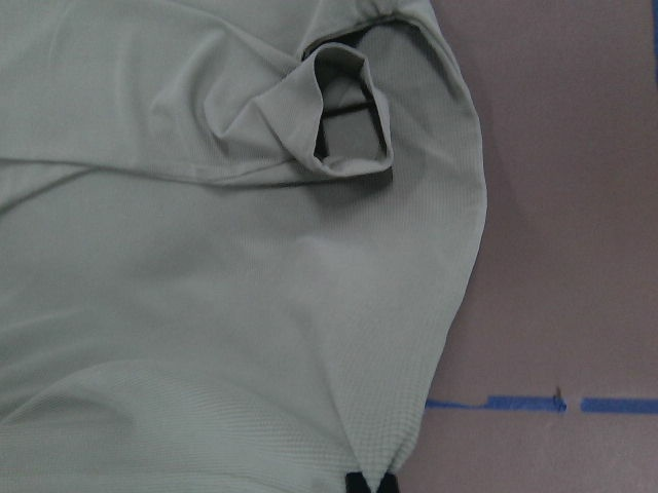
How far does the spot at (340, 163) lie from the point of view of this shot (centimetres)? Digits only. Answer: 35.9
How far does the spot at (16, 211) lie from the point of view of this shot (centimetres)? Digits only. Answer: 46.9
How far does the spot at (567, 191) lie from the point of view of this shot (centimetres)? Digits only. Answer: 31.6
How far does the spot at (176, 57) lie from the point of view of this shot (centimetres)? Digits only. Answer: 39.9
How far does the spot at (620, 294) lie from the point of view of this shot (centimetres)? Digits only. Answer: 31.0
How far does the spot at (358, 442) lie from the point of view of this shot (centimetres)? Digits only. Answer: 16.5
